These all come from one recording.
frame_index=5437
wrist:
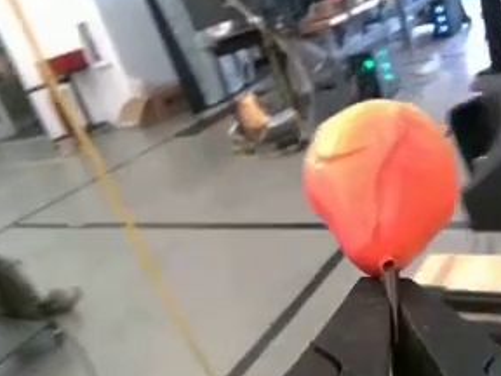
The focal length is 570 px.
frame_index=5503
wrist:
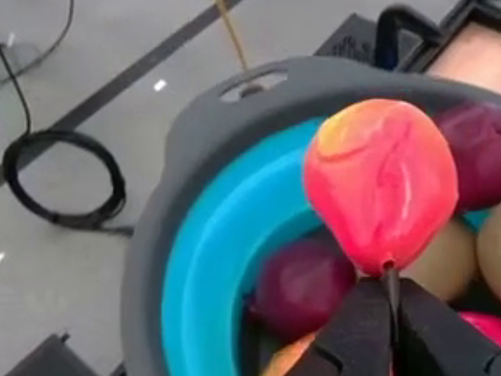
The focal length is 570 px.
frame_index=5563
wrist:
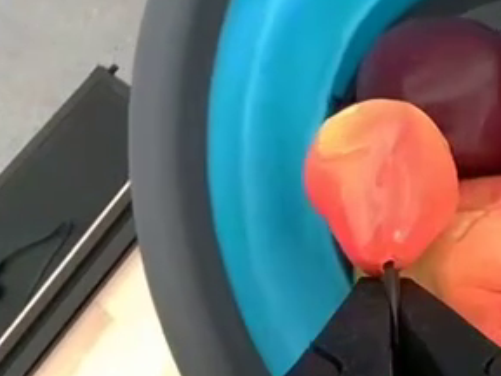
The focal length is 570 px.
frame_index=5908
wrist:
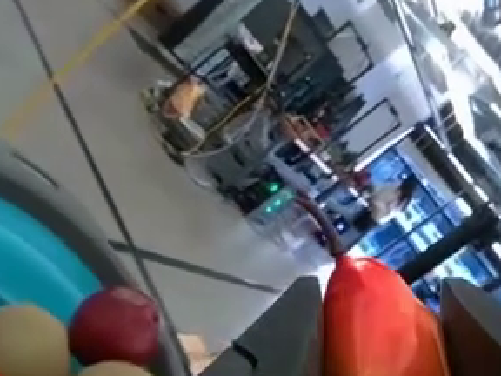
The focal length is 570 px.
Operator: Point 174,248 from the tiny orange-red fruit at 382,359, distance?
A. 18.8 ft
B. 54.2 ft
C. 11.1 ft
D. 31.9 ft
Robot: C
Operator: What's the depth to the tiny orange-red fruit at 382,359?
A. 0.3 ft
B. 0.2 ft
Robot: A
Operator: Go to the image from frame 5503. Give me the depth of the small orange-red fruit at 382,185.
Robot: 0.3 ft.
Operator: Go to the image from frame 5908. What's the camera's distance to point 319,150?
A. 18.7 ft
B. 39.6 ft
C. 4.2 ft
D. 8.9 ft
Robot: A
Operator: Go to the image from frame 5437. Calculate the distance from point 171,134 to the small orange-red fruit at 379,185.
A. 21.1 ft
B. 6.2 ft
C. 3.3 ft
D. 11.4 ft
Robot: A
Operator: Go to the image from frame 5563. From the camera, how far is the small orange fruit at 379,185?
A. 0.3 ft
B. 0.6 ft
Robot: A
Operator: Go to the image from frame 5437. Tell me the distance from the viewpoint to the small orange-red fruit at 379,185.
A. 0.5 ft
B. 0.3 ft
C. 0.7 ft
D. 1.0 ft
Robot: B
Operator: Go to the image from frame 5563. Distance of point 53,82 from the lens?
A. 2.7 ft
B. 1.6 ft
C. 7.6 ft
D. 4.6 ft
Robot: D
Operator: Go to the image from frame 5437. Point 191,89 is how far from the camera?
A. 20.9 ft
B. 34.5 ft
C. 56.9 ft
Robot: A
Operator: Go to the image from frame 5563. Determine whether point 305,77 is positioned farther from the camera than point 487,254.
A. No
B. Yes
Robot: B
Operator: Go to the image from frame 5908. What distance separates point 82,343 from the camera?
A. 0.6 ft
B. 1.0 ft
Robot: B
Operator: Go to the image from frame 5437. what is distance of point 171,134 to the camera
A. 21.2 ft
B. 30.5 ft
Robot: A
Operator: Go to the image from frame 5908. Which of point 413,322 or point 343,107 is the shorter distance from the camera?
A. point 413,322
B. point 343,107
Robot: A
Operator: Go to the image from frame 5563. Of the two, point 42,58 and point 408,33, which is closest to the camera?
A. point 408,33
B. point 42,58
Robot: A
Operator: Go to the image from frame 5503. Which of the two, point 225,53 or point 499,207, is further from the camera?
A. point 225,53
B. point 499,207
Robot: A
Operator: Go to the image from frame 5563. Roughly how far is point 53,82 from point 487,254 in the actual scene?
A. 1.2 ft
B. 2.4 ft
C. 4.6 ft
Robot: C
